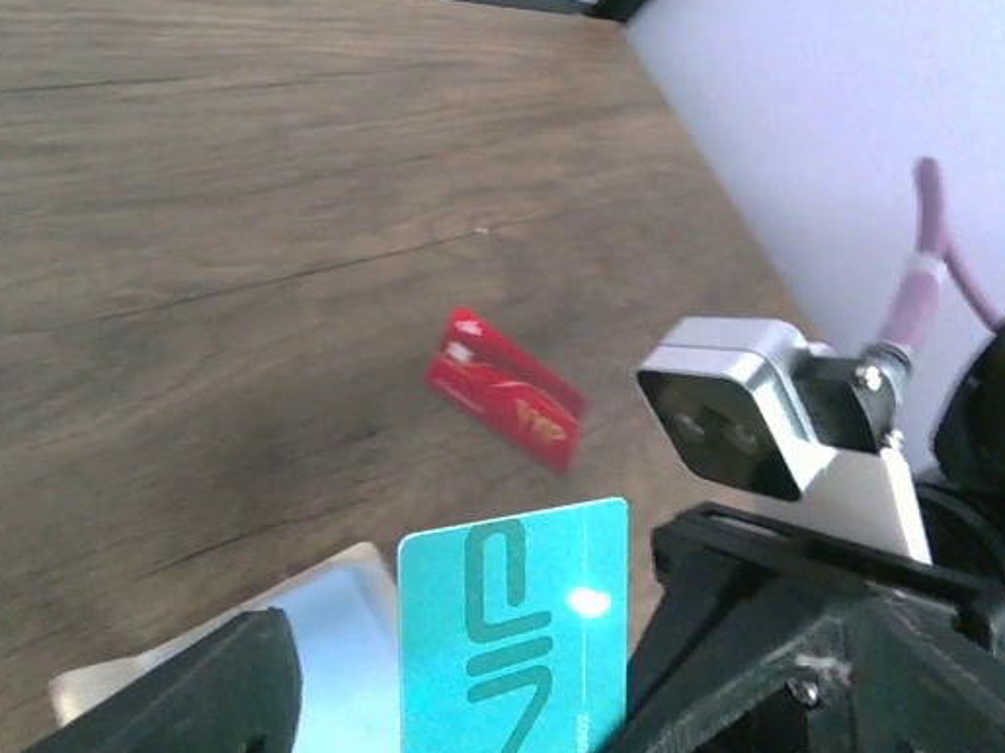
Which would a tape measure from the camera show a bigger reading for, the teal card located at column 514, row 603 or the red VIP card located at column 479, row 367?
the red VIP card

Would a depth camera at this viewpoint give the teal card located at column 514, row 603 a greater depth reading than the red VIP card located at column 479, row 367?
no

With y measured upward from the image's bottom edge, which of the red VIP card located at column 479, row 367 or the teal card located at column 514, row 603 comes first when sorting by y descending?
the red VIP card

